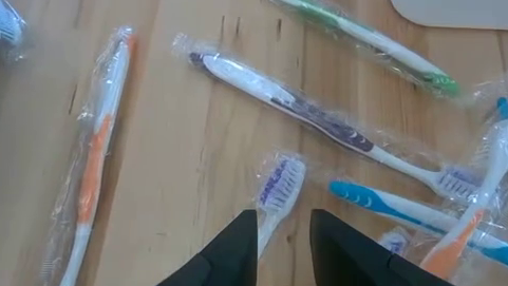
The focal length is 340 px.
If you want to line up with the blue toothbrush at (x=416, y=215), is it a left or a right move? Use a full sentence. To bring the tool in line with the blue toothbrush at (x=416, y=215), nudge it right.
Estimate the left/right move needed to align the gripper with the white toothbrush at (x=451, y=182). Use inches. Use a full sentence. Relative to the jaws, the side-to-side position of the white toothbrush at (x=451, y=182) is 3.6 inches to the right.
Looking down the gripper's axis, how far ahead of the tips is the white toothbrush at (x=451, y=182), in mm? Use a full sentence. The axial distance from the jaws to the white toothbrush at (x=451, y=182) is 68 millimetres.
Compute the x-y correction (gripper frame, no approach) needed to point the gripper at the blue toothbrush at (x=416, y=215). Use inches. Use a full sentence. Move the gripper 2.7 inches to the right and 1.1 inches down.
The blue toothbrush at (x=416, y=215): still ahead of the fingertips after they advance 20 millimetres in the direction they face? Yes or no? Yes.
